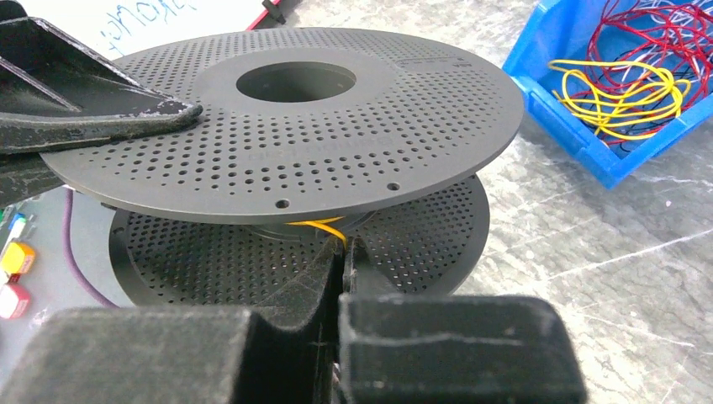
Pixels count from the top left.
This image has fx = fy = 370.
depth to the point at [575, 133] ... 32.8 centimeters.
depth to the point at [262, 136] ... 12.3 centimeters.
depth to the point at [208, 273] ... 15.8 centimeters.
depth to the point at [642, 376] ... 31.4 centimeters.
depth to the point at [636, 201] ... 34.7 centimeters.
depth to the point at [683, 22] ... 34.9 centimeters.
